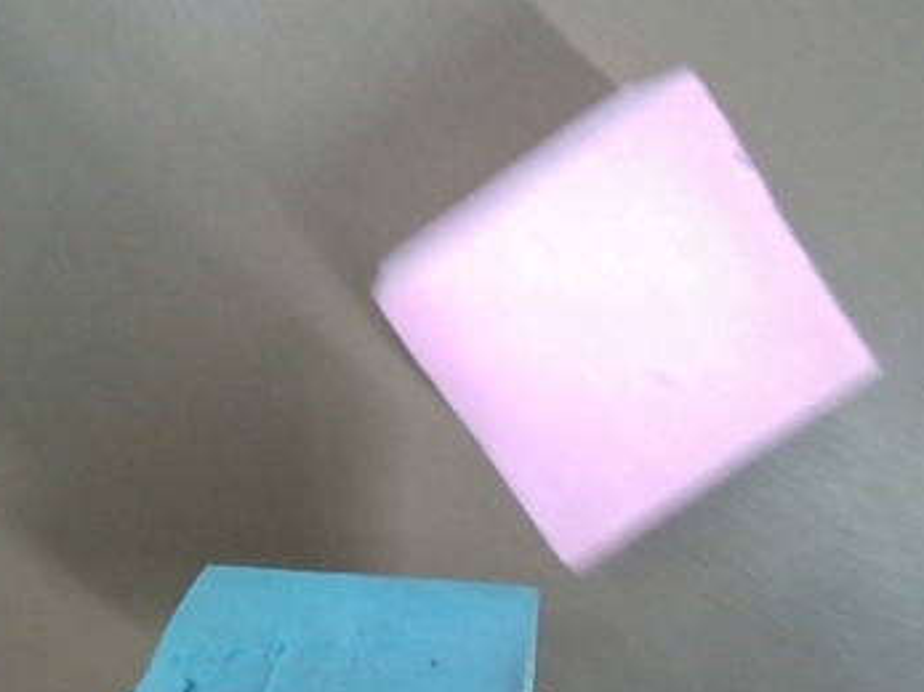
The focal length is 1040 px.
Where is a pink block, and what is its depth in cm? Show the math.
Position in the image: (616, 312)
Edges: (467, 423), (779, 213)
Size in pixels = sqrt((779 - 467)^2 + (423 - 213)^2) = 376 px
Real size ≈ 6.1 cm
Depth = focal length * real size / size in pixels = 1040 * 6.1 / 376 = 16.9 cm
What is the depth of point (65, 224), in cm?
22.9
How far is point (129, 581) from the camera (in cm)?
24.9
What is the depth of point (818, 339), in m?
0.17
